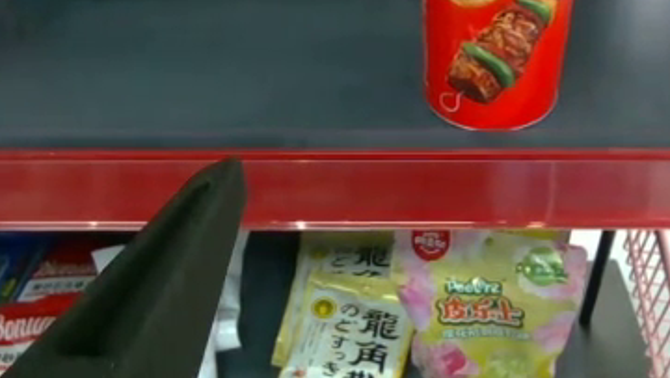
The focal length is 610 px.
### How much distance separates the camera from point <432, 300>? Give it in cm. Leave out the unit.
54.9

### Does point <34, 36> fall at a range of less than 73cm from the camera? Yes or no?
yes

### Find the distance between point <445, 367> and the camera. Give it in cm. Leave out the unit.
58.3

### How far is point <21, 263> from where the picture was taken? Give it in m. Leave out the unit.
0.801

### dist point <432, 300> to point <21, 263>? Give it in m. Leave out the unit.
0.526

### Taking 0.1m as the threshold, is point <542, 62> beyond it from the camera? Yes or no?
yes

